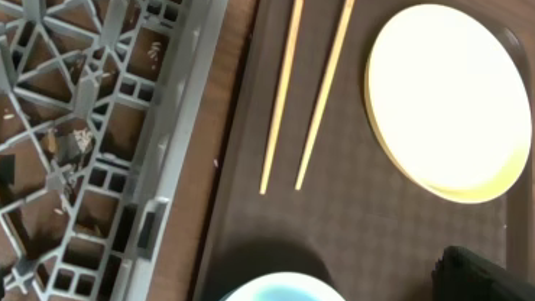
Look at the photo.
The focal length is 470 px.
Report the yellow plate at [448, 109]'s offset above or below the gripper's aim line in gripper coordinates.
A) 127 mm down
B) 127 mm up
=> A
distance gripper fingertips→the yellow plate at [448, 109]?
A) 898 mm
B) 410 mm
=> B
